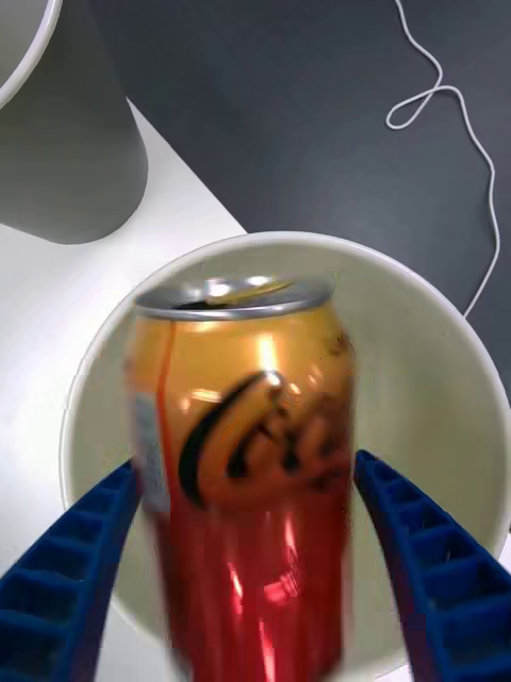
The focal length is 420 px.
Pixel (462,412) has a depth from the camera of 22.3 cm.
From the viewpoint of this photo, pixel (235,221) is 43.8 cm away.
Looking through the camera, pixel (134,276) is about 43.9 cm away.
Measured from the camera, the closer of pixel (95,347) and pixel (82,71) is pixel (95,347).
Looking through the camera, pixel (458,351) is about 20.8 cm away.
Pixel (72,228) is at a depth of 39.6 cm.
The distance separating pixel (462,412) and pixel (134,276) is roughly 33.7 cm.
